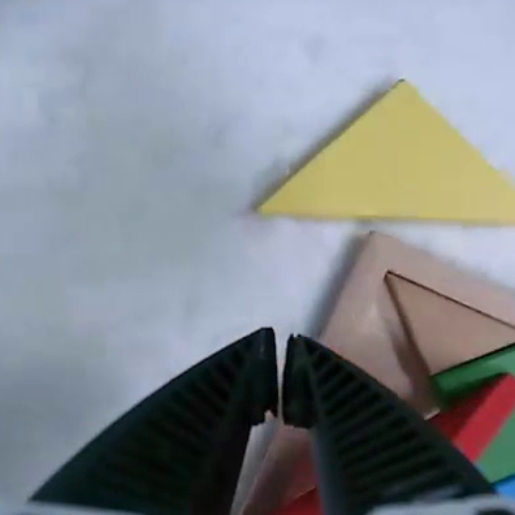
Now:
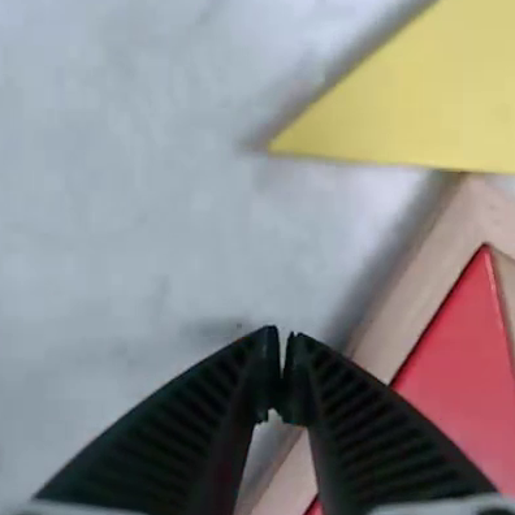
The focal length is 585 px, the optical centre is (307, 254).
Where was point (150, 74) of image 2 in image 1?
[182, 175]
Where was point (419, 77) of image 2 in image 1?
[343, 168]
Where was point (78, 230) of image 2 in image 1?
[135, 271]
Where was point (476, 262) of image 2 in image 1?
[385, 282]
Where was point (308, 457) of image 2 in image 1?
hidden
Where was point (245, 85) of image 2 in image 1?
[240, 179]
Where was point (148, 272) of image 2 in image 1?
[180, 296]
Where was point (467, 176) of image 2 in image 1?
[378, 226]
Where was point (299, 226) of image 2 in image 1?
[277, 263]
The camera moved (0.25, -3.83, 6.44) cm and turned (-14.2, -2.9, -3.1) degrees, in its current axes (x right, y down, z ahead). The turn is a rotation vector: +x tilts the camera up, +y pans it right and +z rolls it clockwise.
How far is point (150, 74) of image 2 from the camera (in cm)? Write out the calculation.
Same point in image 1: (182, 175)
Lens distortion: small
With the camera's turn undone = (182, 175) rotated by (14.2, 2.9, 3.1) degrees = (214, 14)
Disparity in x = 214 - 150 = 64 px
Pixels from centre = 214 - 307 = -93 px
Depth = (focal length × move right - pixels from centre × move ahead) / disparity = (585 × 0.25 - (-93) × 6.44) / 64 = (146.25 - (-598.92)) / 64 = 745.17 / 64 = 11.6 cm
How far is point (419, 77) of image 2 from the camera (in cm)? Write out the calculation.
Same point in image 1: (343, 168)
Lens distortion: small
With the camera's turn undone = (343, 168) rotated by (14.2, 2.9, 3.1) degrees = (386, 13)
Disparity in y = 13 - 77 = -64 px
Pixels from centre = 13 - 254 = -241 px
Depth = (focal length × move down - pixels from centre × move ahead) / disparity = (585 × (-3.83) - (-241) × 6.44) / (-64) = (-2240.55 - (-1552.04)) / (-64) = -688.51 / (-64) = 10.8 cm
